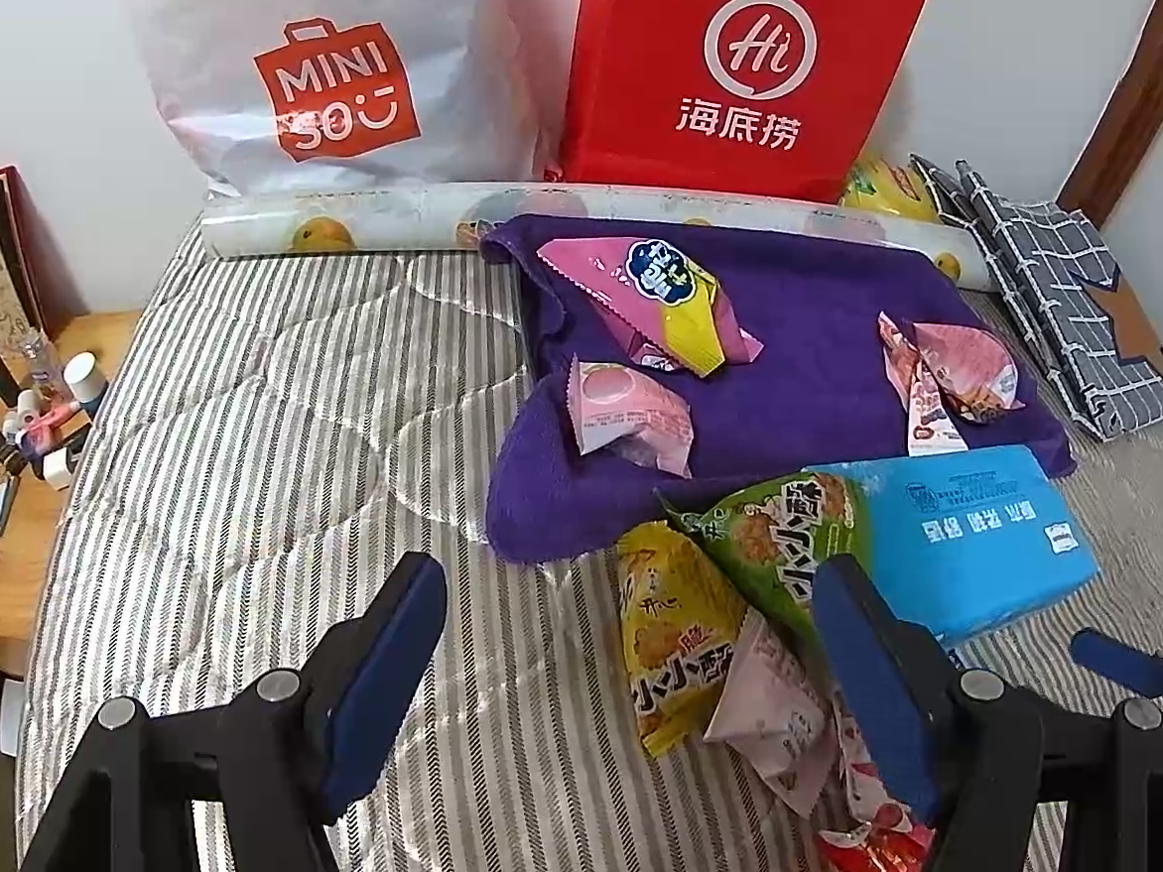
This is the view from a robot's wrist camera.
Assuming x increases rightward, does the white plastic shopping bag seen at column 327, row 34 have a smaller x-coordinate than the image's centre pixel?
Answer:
yes
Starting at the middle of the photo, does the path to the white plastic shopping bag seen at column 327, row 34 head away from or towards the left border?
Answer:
towards
